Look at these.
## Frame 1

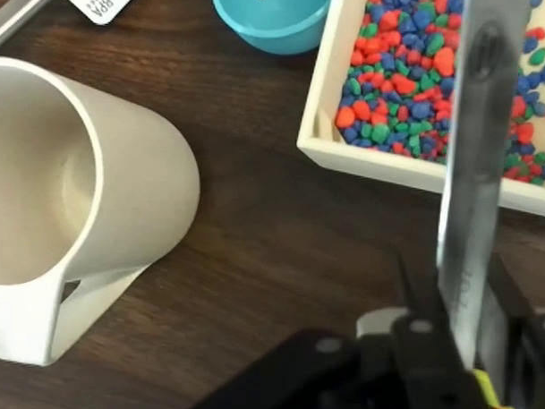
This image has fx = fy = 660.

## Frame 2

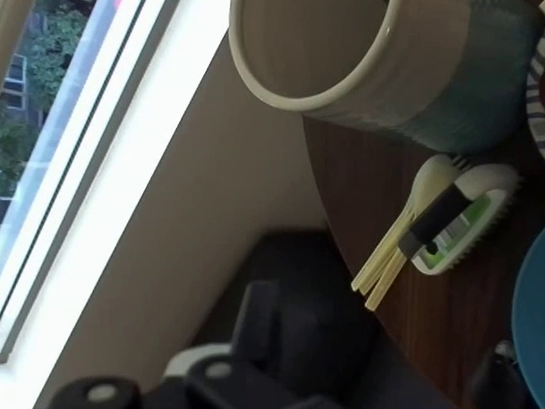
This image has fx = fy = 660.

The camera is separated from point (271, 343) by 131 mm.
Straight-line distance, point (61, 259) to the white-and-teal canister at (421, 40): 1143 mm.
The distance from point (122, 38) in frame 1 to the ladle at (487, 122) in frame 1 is 265 mm.
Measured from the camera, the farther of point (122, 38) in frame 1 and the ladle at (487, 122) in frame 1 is point (122, 38) in frame 1.
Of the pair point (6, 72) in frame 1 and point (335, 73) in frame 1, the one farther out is point (335, 73) in frame 1.
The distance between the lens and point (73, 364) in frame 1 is 338 mm.
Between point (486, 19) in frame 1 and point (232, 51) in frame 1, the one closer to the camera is point (486, 19) in frame 1.
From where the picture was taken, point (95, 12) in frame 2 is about 1230 mm away.
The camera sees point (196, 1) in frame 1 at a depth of 338 mm.
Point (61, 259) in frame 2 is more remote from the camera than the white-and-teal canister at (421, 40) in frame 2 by 1009 mm.
